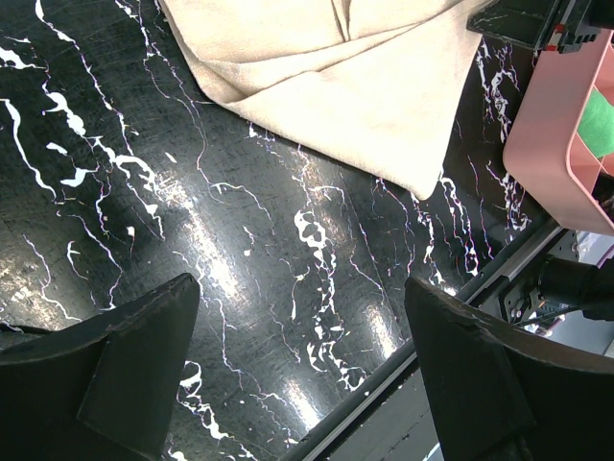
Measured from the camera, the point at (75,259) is ten inches away.
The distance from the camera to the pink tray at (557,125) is sixteen inches.
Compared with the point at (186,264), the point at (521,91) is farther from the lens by eight inches.
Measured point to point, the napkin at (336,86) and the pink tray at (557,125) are eleven inches apart.
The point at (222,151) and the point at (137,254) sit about four inches from each other.
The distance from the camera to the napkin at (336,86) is twelve inches.
